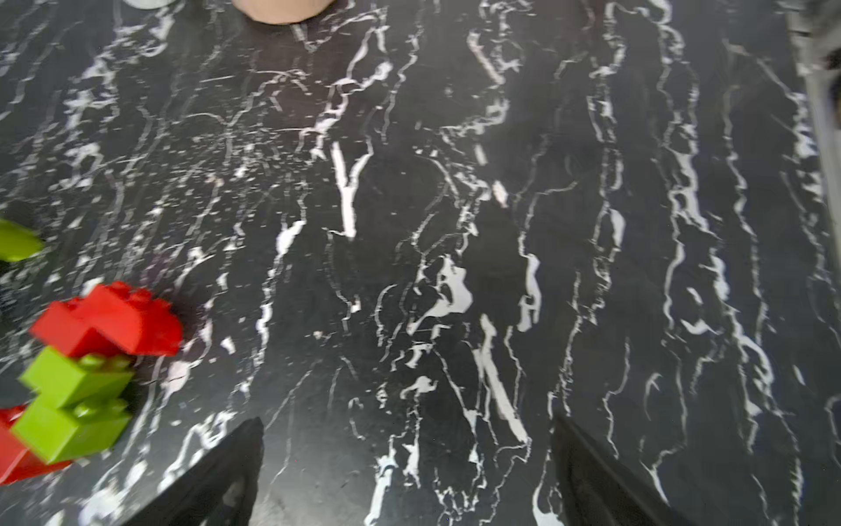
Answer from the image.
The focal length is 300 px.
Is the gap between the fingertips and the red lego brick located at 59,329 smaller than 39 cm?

Yes.

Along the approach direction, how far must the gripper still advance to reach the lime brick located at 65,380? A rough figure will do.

5 cm along the approach axis.

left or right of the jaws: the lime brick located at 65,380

Easy: left.

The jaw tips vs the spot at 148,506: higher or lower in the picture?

The jaw tips are higher in the picture.

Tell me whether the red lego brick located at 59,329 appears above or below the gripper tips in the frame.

The red lego brick located at 59,329 appears above the gripper tips in the frame.

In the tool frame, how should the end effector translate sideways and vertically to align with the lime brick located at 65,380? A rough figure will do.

The gripper should go 19 cm to the left and 3 cm down.

